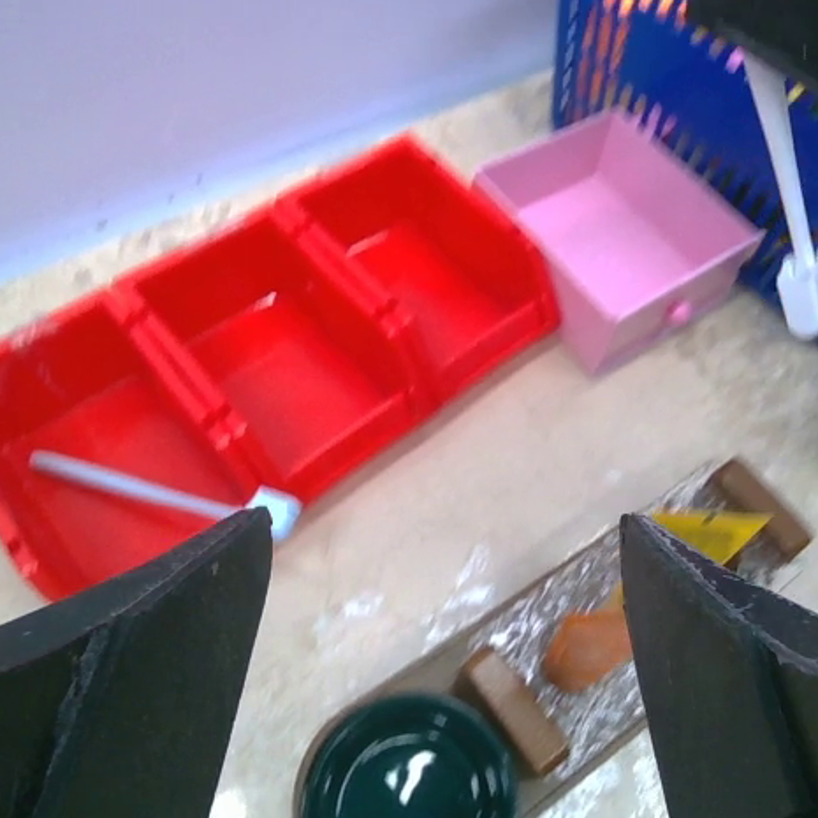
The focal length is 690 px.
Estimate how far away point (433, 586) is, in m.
0.43
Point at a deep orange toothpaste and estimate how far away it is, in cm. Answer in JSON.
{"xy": [593, 644], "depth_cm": 26.8}
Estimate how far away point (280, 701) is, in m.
0.39
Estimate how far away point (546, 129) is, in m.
0.66
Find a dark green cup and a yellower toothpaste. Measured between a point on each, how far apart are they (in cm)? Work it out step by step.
Dark green cup: pixel (409, 781), depth ≈ 33.1 cm
Yellower toothpaste: pixel (708, 532), depth ≈ 27.4 cm
Gap across the image ≈ 18.2 cm
Depth gap = 33.1 − 27.4 = 5.7 cm
Straight-line distance = √(gap across the image² + depth gap²) = √(18.2² + 5.7²) = 19.1 cm
